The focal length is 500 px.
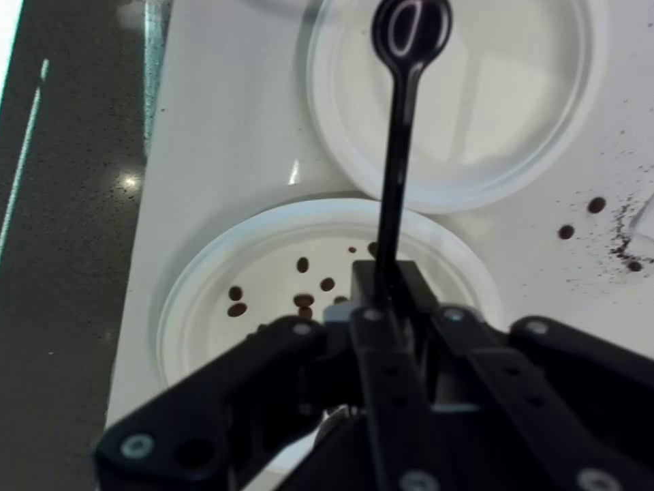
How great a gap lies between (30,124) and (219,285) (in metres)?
1.214

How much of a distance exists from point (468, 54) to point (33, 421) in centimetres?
185.6

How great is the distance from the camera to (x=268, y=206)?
0.288 m

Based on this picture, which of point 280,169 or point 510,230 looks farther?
point 510,230

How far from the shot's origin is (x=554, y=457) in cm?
7.5

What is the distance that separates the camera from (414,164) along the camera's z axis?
11.25 inches

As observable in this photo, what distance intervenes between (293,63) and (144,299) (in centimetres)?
16.8

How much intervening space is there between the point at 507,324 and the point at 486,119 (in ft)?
0.465

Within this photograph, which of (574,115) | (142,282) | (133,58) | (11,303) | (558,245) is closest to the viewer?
(574,115)

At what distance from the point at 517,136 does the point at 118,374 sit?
291 mm

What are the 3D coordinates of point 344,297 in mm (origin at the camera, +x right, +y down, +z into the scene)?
(11, 33, 321)

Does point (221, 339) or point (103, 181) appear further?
point (103, 181)

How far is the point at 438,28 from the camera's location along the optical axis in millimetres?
124

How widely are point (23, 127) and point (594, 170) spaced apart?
1.345m

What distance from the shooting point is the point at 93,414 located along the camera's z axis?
1.632m

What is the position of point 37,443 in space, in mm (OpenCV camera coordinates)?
(-1002, 685, 1661)

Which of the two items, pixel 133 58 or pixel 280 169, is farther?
pixel 133 58

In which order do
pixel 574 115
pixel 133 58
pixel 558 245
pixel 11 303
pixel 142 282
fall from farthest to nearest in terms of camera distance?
pixel 11 303 > pixel 133 58 > pixel 558 245 > pixel 142 282 > pixel 574 115

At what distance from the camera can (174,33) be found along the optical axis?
0.799 feet

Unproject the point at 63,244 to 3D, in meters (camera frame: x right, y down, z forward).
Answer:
(-0.755, -0.003, 1.381)

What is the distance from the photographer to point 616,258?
1.086 feet

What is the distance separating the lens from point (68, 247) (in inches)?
54.59

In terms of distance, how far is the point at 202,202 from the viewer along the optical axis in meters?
0.282
